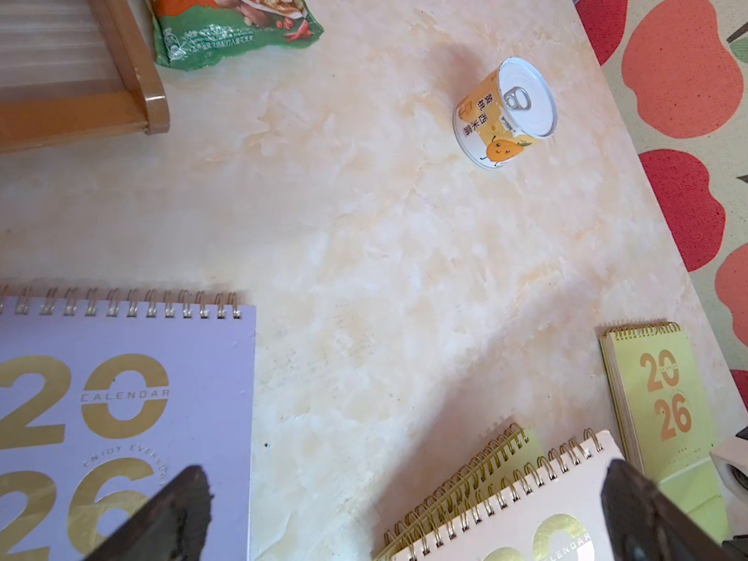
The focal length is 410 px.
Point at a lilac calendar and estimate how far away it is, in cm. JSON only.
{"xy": [22, 414], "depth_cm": 17.7}
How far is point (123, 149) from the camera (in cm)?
23.6
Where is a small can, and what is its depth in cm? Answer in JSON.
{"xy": [506, 116], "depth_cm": 34.6}
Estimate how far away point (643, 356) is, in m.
0.432
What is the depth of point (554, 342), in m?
0.385
